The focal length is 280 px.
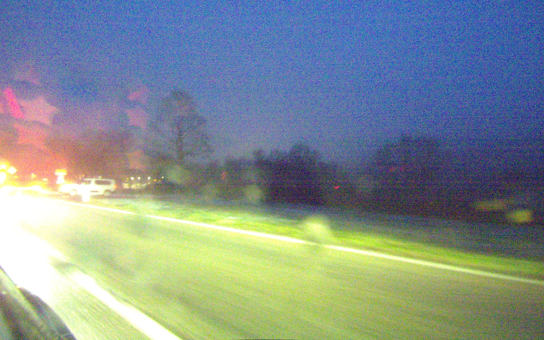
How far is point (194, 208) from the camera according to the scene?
1601cm

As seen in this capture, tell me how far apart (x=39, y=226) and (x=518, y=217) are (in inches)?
741

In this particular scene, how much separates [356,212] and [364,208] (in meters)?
2.49

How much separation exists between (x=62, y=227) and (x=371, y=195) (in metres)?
16.4

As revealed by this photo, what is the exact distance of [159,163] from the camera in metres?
43.8

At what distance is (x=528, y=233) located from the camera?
9.28m

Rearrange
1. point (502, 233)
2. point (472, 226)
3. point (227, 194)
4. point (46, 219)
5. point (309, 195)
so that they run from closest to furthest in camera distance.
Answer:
point (502, 233) < point (46, 219) < point (472, 226) < point (309, 195) < point (227, 194)

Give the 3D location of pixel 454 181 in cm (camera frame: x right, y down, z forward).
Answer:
(1046, 68, 1586)

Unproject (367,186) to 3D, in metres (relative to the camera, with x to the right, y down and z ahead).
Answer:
(7.04, 1.22, 19.93)

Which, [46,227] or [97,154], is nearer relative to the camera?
[46,227]

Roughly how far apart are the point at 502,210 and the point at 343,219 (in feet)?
26.2

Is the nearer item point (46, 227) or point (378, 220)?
point (46, 227)

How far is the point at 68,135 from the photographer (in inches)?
1844

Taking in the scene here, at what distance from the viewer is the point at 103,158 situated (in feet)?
139

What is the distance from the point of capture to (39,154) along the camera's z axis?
4876 cm

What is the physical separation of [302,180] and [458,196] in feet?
51.9

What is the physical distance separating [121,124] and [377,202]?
1780 centimetres

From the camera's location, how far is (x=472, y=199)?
1440 cm

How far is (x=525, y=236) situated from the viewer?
8540 mm

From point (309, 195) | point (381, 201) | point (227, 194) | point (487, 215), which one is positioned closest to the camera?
point (487, 215)

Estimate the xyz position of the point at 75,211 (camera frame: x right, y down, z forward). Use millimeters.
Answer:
(-8497, 1807, 12502)

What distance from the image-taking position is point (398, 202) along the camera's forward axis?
2102 centimetres

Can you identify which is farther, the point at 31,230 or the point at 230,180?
the point at 230,180
